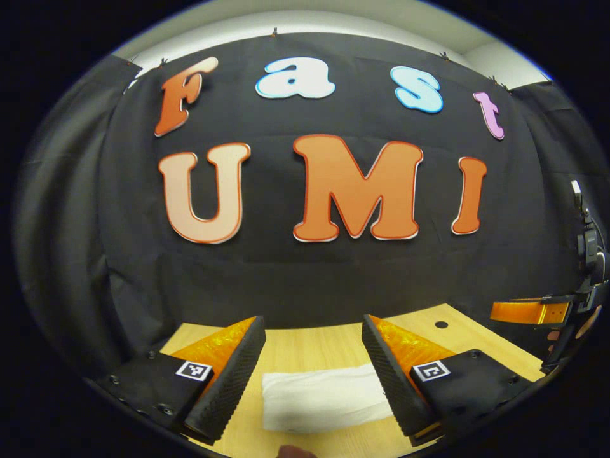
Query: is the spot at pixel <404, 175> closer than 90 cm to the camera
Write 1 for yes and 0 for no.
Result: 1
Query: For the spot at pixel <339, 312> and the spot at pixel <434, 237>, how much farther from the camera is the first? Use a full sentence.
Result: The extra depth of the spot at pixel <339, 312> over the spot at pixel <434, 237> is 10.3 cm.
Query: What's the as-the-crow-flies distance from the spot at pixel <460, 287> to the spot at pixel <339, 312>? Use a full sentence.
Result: Measured in 3D, the distance from the spot at pixel <460, 287> to the spot at pixel <339, 312> is 54.6 cm.
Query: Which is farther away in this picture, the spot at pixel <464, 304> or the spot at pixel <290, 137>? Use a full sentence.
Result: From the camera's viewpoint, the farther of the spot at pixel <464, 304> and the spot at pixel <290, 137> is the spot at pixel <464, 304>.
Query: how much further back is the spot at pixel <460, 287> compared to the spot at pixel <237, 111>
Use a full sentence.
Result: Seen from the camera, the spot at pixel <460, 287> lies further off than the spot at pixel <237, 111> by about 17.6 cm.
